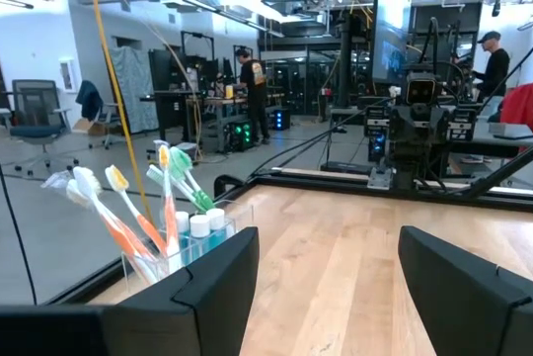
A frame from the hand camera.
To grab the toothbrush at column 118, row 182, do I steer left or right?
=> For the toothbrush at column 118, row 182, it's left.
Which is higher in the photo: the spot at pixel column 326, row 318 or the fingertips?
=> In the photo, the fingertips appear higher than the spot at pixel column 326, row 318.
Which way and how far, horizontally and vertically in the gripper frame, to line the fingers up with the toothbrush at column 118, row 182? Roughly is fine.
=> Shift 21 cm left and 7 cm down.
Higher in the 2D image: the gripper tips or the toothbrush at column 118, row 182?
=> The toothbrush at column 118, row 182 is higher in the 2D image.
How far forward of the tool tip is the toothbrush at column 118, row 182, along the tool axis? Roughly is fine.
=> Around 24 cm to go.
